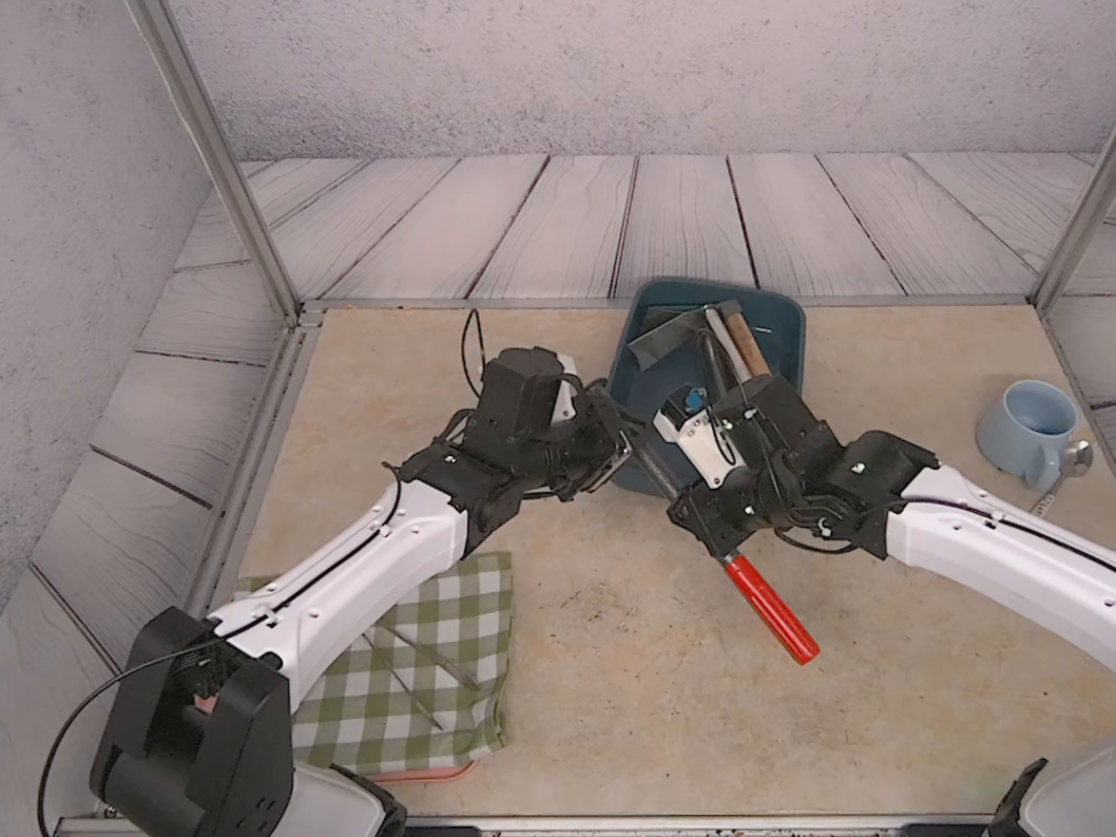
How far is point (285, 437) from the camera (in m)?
1.081
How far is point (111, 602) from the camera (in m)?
0.844
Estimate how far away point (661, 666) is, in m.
0.878
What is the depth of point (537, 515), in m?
1.001
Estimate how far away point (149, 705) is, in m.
0.434
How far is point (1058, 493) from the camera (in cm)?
101.5
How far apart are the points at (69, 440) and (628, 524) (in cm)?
59.9
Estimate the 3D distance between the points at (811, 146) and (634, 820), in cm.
83.3
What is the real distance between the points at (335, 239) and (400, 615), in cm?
57.0
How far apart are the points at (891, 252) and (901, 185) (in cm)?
12.6
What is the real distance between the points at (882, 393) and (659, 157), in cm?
45.2
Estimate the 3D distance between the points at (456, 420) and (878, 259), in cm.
79.5
